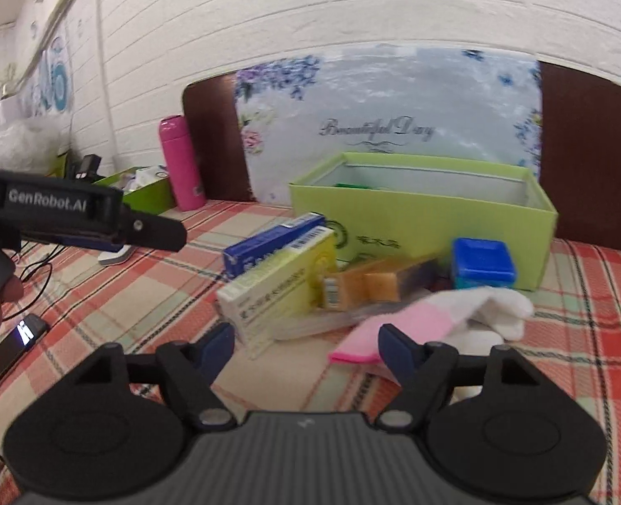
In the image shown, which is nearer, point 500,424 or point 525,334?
point 500,424

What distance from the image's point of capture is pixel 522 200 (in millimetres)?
341

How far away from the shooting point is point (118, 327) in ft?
0.91

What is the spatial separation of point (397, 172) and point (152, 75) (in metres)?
0.60

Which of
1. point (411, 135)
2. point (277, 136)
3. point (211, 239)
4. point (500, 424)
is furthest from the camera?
point (277, 136)

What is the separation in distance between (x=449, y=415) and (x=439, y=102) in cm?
40.1

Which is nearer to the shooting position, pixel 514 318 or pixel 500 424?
pixel 500 424

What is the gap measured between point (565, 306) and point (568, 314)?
0.48 inches

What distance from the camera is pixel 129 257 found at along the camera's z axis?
0.41 metres

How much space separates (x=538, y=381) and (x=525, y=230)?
0.726ft

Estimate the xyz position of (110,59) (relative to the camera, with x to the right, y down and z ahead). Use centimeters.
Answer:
(-56.5, -54.9, 61.1)

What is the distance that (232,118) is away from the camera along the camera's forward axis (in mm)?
511

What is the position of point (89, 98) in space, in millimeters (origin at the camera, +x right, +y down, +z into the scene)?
(-727, -509, 731)

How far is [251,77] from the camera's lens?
45.7 centimetres

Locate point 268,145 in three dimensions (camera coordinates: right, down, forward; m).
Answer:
(-0.071, -0.181, 0.500)

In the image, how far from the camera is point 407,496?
3.6cm

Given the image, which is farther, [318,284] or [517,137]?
[517,137]

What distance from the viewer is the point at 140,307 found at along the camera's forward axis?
1.015ft

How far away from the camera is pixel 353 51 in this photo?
1.218ft

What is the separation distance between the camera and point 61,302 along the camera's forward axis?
32.2 cm

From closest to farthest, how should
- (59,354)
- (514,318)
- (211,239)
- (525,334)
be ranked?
(514,318), (525,334), (59,354), (211,239)

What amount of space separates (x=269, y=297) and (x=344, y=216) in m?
0.13

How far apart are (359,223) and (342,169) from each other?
156 millimetres
